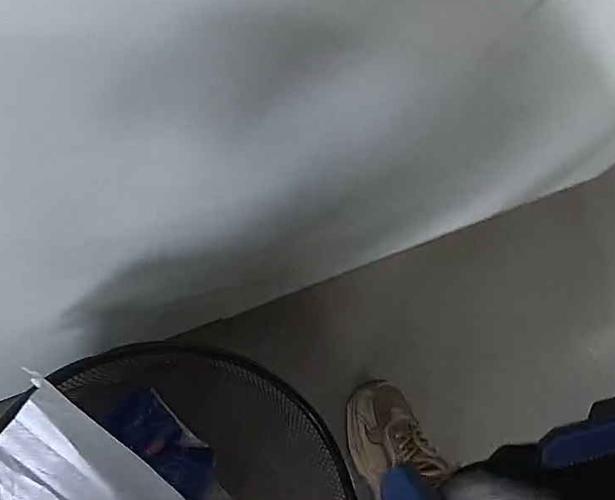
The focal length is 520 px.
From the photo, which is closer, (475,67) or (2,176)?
(2,176)

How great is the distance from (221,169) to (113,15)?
0.395 feet

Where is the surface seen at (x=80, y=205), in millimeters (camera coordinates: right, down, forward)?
(-86, -19, 185)

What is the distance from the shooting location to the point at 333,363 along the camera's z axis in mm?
684

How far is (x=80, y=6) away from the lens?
0.325 ft

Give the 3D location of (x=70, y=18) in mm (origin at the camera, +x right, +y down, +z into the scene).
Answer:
(-50, -55, 101)

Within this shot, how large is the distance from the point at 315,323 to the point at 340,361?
6.1 centimetres

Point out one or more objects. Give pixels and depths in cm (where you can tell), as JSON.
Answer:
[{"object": "tan shoe", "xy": [393, 458]}, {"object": "white cabinet doors", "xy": [24, 64], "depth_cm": 10.5}, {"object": "black mesh bin", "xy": [276, 408]}]

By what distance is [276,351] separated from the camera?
647mm

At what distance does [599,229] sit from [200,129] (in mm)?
1488

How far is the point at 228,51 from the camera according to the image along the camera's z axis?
0.487 feet

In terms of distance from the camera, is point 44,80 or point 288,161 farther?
point 288,161

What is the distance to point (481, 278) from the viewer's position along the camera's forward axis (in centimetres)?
93.5

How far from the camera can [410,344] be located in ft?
2.537

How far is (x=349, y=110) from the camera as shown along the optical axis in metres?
0.237

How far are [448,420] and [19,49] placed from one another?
2.547 ft

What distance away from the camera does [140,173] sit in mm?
189

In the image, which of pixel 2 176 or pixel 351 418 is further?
pixel 351 418
